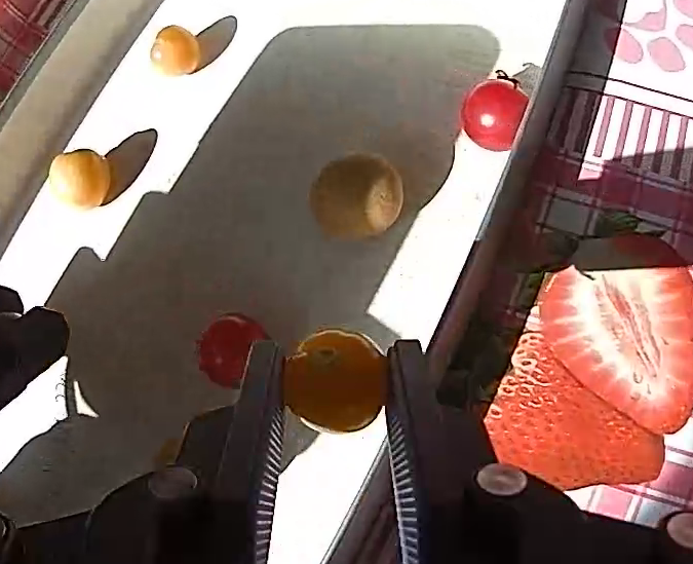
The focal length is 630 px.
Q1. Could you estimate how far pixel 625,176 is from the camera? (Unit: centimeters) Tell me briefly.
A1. Pixel 625,176 appears at a camera distance of 18.1 centimeters.

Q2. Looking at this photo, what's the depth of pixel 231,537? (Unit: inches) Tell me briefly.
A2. Measured from the camera, pixel 231,537 is 3.0 inches away.

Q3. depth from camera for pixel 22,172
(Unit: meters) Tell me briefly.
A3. In camera coordinates, pixel 22,172 has a depth of 0.254 meters.

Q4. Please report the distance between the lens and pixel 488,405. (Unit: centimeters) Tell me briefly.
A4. The depth of pixel 488,405 is 17.4 centimeters.

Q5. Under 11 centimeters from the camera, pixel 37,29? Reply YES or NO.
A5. NO

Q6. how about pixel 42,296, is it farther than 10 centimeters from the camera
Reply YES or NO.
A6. YES

